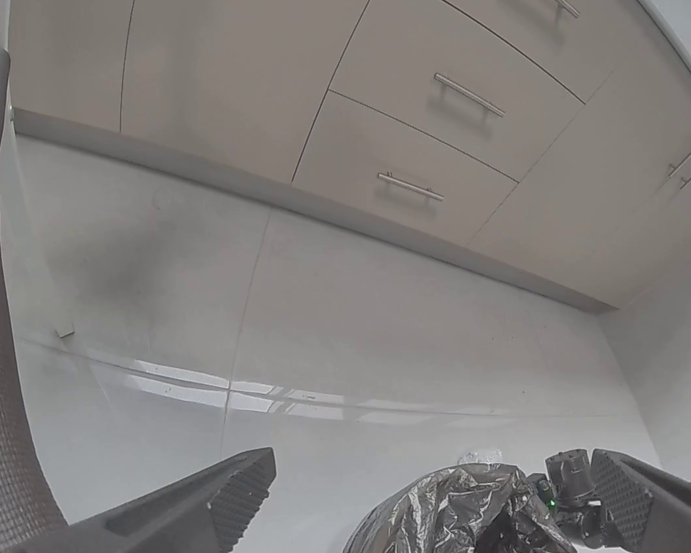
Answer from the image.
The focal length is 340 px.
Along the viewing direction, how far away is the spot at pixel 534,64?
48.4 centimeters

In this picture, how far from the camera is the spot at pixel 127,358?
49.4 centimeters

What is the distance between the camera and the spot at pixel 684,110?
46.5 centimeters

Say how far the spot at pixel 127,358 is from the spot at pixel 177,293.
14.6 centimeters

